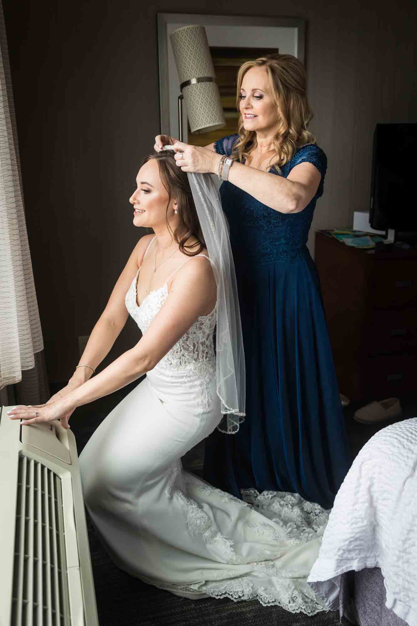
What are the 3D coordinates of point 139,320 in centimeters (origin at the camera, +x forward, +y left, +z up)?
(178, 21, -2)

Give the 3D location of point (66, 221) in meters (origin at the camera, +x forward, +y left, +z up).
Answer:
(3.03, 0.74, 0.48)

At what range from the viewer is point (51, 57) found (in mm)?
2793

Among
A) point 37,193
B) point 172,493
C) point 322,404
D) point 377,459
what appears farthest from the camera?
point 37,193

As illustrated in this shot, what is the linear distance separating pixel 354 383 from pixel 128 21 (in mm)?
2135

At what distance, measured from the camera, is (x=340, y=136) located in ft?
10.8

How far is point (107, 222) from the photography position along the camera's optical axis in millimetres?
3088

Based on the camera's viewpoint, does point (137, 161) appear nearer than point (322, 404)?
No

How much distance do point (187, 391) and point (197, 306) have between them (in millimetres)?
288

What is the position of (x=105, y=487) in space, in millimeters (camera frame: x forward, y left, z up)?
(1648, 293, -497)

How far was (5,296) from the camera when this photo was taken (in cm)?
186

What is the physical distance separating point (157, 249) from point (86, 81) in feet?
4.73

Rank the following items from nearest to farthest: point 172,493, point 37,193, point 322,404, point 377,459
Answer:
point 377,459 < point 172,493 < point 322,404 < point 37,193

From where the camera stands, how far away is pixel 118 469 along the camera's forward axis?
1638mm

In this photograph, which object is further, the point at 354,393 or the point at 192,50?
the point at 354,393

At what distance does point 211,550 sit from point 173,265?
2.84ft

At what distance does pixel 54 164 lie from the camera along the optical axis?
9.60 ft

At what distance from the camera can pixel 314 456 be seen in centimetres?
206

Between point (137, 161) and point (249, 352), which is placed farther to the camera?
point (137, 161)

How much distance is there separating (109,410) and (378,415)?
135cm

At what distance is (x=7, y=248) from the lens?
1858 millimetres

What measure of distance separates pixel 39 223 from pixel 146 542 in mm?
1850

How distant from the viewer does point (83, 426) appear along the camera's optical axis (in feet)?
9.14
